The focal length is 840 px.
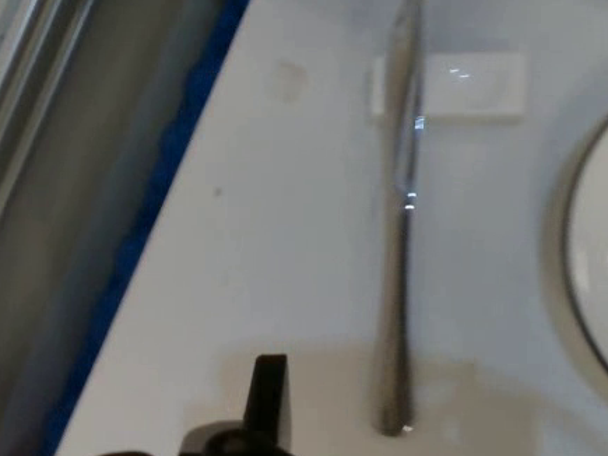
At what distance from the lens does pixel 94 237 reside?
684 mm

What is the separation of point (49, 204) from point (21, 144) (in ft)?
0.28

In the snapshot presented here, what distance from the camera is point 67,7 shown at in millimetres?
517

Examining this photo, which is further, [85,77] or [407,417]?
[85,77]

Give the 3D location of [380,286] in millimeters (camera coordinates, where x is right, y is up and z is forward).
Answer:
(38, -29, 419)

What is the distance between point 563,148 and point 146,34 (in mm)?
368

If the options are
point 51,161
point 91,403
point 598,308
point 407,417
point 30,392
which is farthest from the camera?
point 30,392

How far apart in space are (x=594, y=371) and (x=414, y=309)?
8.7 cm

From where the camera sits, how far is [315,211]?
1.421 ft

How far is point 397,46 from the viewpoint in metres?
0.42

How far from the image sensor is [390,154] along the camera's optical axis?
1.395 ft

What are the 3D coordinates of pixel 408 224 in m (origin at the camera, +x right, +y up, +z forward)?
(0.052, 0.002, 0.417)

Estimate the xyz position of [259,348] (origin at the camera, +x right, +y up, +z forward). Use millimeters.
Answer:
(-23, -62, 433)

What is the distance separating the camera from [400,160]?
0.42 m

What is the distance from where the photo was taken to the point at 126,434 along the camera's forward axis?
17.63 inches

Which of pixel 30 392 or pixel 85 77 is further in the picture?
pixel 30 392

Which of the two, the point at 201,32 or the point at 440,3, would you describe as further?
the point at 201,32

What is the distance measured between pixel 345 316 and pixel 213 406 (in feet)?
0.28

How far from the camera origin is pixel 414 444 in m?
0.41

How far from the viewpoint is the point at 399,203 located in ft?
1.38

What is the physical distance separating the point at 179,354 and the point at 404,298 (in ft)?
0.41

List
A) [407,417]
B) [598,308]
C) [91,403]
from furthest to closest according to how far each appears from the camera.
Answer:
[91,403], [407,417], [598,308]

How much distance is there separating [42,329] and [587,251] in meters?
0.44
